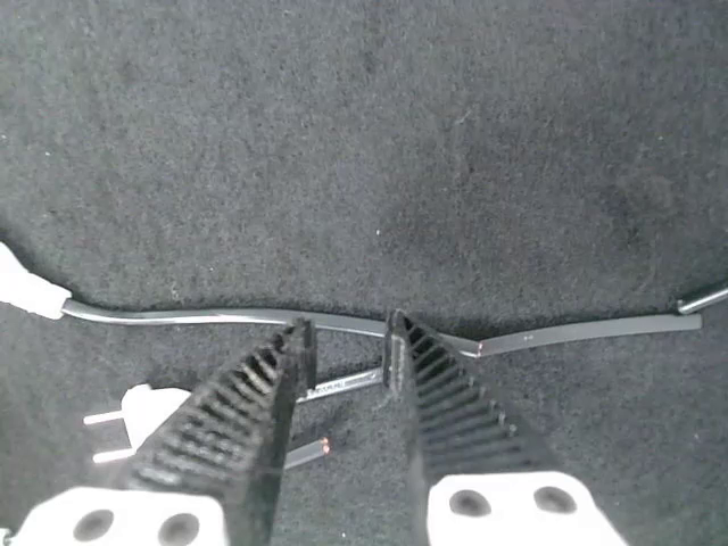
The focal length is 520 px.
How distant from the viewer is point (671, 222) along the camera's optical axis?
0.442ft

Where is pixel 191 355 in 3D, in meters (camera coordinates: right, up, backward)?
(-0.051, -0.028, -0.160)

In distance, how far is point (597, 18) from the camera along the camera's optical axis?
0.422 ft

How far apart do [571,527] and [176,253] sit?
124 millimetres

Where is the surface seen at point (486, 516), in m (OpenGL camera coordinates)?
(0.018, -0.036, -0.074)

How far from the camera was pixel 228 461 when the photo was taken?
0.277 ft

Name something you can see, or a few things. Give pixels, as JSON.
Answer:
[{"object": "thin black cord", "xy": [206, 315]}]

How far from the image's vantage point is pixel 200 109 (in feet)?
0.479

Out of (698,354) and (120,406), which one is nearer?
(698,354)

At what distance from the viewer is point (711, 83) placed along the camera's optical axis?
0.418 feet

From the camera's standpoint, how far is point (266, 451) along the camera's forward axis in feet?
0.296

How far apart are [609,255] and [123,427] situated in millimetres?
156

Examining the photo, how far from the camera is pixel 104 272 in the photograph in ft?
0.521

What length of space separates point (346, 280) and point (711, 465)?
0.115 metres

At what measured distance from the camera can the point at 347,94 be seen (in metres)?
0.140

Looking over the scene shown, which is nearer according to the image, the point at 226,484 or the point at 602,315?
the point at 226,484

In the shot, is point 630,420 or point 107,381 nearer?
point 630,420

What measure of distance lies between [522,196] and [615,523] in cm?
10.0
